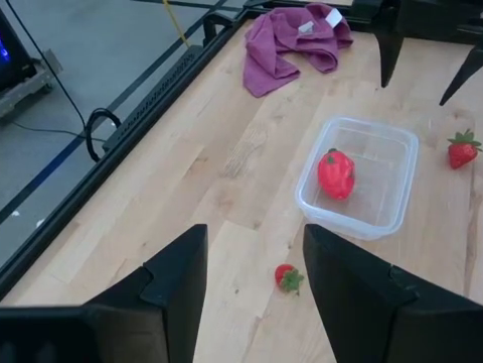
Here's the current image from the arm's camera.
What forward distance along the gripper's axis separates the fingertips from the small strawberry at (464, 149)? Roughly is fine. Moving straight along its axis, the tool tip reaches the level of the small strawberry at (464, 149) after 32 cm.
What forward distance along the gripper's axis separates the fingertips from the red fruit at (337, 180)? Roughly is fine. Moving straight along its axis, the tool tip reaches the level of the red fruit at (337, 180) after 28 cm.
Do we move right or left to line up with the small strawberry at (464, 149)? With the gripper as reference, the small strawberry at (464, 149) sits to the right.
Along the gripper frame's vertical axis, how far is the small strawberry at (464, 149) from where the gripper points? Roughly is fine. For the arm to point straight at the small strawberry at (464, 149), its up/down shift in the gripper frame is 5 cm down.
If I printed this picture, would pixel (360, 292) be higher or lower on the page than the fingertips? Pixel (360, 292) is lower in the picture.
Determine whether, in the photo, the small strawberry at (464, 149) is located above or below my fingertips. The small strawberry at (464, 149) appears above the fingertips in the photo.
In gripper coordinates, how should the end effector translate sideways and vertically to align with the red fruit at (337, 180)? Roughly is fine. To center the red fruit at (337, 180) on the tool axis, the gripper moves 12 cm right and 8 cm down.
